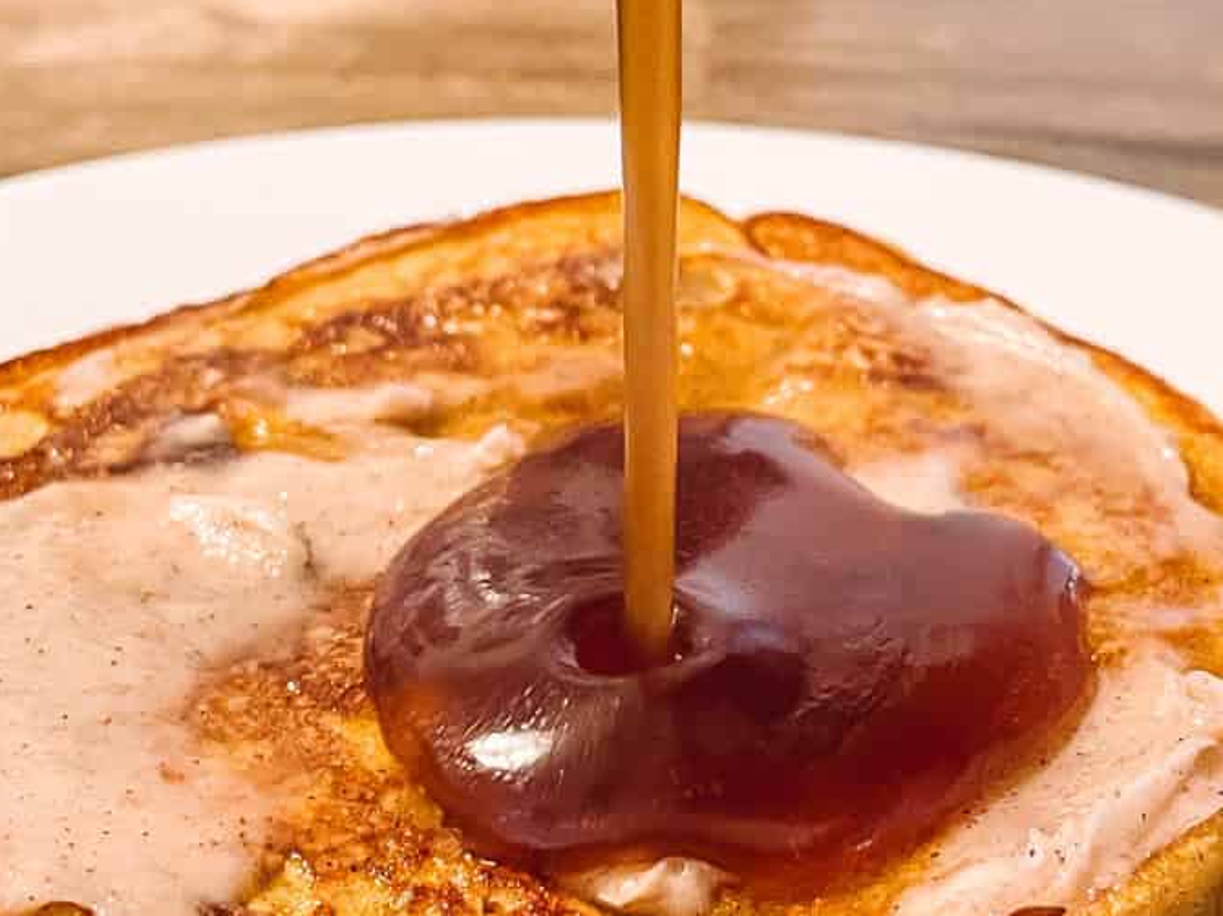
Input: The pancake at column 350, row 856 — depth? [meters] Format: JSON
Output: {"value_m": 0.280}
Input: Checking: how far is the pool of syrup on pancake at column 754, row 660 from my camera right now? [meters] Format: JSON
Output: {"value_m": 0.278}
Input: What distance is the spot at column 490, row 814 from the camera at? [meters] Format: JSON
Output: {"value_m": 0.277}
